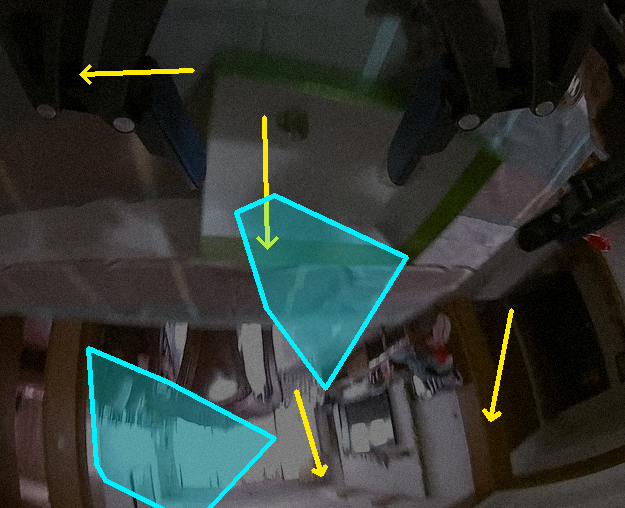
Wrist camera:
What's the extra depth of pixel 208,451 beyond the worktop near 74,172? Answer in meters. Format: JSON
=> {"result_m": 4.12}
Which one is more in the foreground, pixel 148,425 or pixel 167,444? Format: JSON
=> {"result": "pixel 148,425"}
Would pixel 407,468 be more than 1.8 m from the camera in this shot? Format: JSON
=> {"result": true}
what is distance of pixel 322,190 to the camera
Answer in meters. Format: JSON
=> {"result_m": 0.35}
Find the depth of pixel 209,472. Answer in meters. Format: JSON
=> {"result_m": 4.12}
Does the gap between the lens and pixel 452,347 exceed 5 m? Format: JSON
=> {"result": false}
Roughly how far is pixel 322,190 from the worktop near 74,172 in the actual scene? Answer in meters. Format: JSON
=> {"result_m": 0.30}
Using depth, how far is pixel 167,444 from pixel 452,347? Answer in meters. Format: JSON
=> {"result_m": 5.05}
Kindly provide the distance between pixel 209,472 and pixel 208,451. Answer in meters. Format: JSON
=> {"result_m": 0.43}
